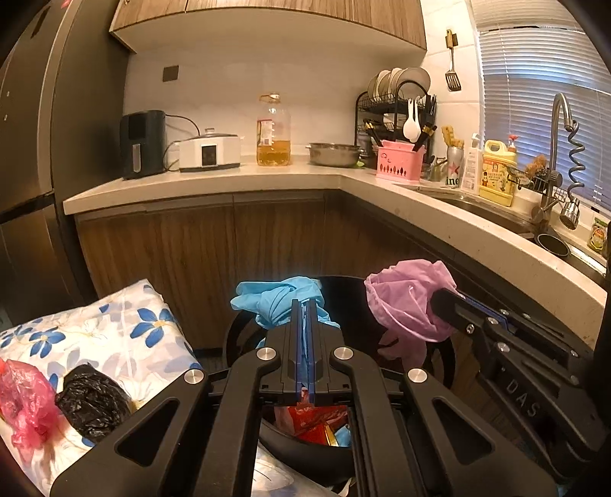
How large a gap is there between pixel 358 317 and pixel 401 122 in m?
0.93

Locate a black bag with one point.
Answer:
(91,401)

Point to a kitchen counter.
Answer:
[236, 179]

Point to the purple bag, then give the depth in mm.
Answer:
(408, 302), 147 mm

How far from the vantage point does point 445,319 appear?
12.5cm

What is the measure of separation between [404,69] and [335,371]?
1170 millimetres

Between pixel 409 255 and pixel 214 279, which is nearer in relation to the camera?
pixel 409 255

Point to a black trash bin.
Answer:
[344,294]

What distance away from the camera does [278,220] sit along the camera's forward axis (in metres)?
0.76

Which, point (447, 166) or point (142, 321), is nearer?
point (142, 321)

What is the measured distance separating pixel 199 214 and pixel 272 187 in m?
0.24

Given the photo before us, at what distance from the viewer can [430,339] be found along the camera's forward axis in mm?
139

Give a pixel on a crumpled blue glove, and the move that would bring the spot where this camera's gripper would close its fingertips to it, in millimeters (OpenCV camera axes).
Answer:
[277, 302], offset (-15, -5, 2)

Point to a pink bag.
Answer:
(22, 401)

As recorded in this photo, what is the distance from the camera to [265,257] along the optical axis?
2.610ft

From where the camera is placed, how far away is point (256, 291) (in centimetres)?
15.4

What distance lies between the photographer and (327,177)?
2.362 ft

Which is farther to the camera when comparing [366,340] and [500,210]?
[500,210]

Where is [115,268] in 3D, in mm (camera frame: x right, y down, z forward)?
(-671, 66, 644)

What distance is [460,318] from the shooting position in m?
0.11

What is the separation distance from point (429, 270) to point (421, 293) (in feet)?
0.06

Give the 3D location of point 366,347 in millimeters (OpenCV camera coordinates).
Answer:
(89, 138, 309)

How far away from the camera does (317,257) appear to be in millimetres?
855
